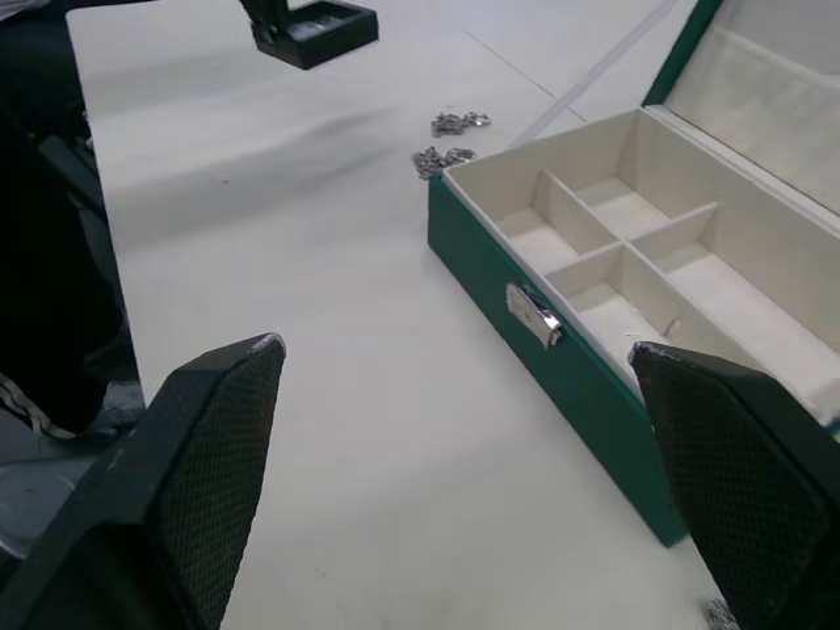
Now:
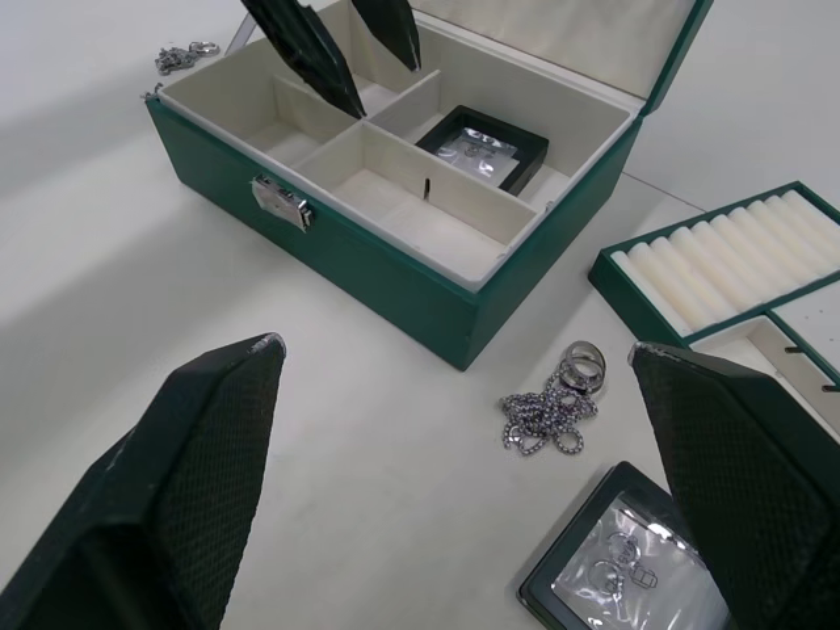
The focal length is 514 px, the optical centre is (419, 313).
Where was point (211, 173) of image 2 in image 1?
[465, 255]
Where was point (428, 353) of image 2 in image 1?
[631, 510]
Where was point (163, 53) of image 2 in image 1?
[440, 117]
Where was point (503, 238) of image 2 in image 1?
hidden
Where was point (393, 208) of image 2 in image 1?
[627, 334]
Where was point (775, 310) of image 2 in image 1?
out of view
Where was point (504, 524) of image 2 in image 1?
out of view
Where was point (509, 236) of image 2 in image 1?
hidden
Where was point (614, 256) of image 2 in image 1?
out of view
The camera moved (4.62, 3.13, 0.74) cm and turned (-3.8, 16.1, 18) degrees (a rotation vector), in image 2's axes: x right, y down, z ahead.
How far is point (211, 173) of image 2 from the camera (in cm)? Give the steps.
Match in image 1: (465, 255)
Lens distortion: small
Corrected for the turn = (465, 255) rotated by (3.8, -16.1, -18) degrees = (295, 230)
Shift in x = 295 − 211 = 84 px
Pixels from centre = 295 − 419 = -124 px
Depth = (focal length × move right − pixels from centre × move ahead) ÷ shift = (514 × 4.62 − (-124) × 0.74) ÷ 84 = (2374.68 − (-91.76)) ÷ 84 = 2466.44 ÷ 84 = 29.4 cm
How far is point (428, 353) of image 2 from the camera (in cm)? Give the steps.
Match in image 1: (631, 510)
Lens distortion: small
Corrected for the turn = (631, 510) rotated by (3.8, -16.1, -18) degrees = (515, 412)
Shift in x = 515 − 428 = 87 px
Pixels from centre = 515 − 419 = 96 px
Depth = (focal length × move right − pixels from centre × move ahead) ÷ shift = (514 × 4.62 − 96 × 0.74) ÷ 87 = (2374.68 − 71.04) ÷ 87 = 2303.64 ÷ 87 = 26.5 cm
